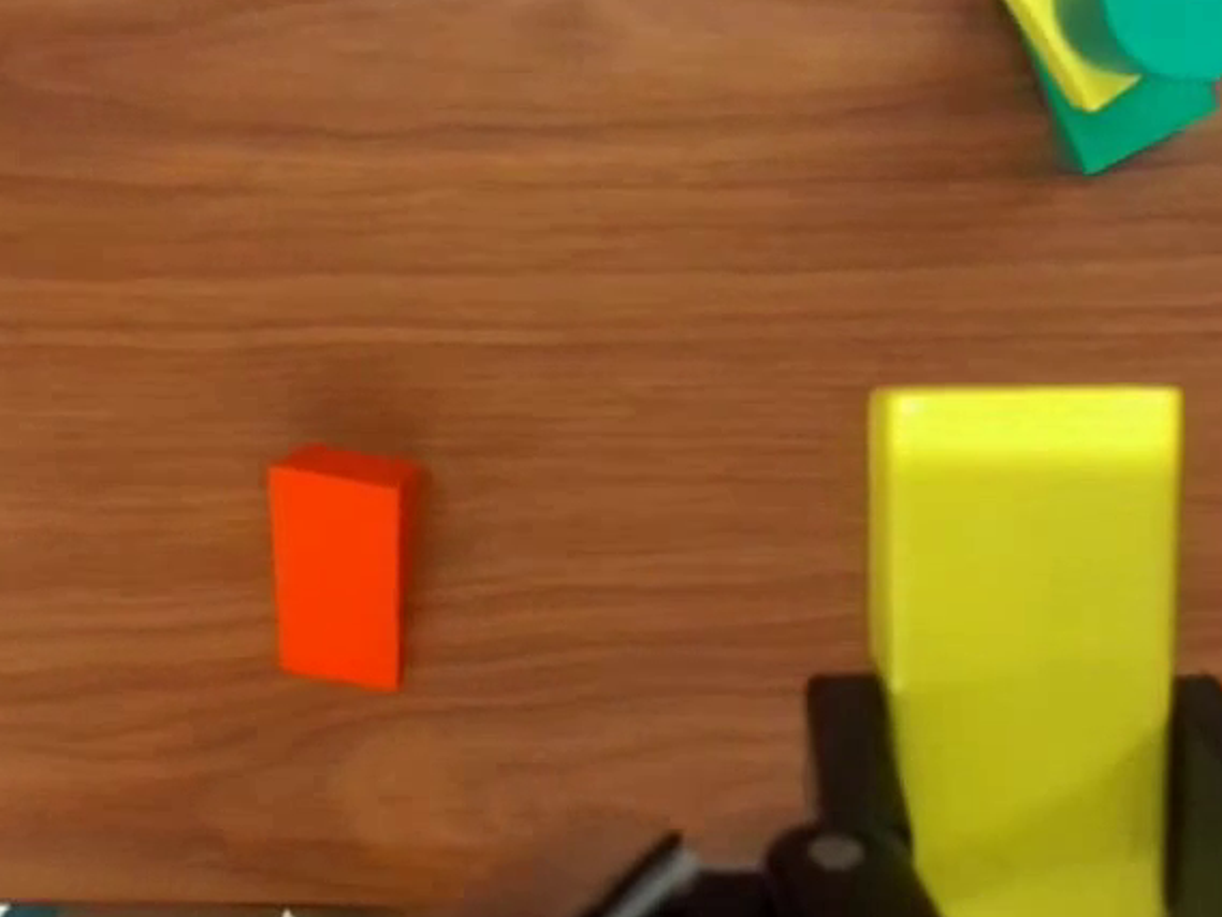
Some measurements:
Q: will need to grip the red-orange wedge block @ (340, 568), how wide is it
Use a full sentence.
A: The red-orange wedge block @ (340, 568) has a width of 33 mm.
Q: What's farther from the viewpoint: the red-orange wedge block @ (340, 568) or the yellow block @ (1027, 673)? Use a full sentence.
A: Of the red-orange wedge block @ (340, 568) and the yellow block @ (1027, 673), the one farther from the camera is the red-orange wedge block.
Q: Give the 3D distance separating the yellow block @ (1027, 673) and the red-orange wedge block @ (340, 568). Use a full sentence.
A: The distance from the yellow block @ (1027, 673) to the red-orange wedge block @ (340, 568) is 243 mm.
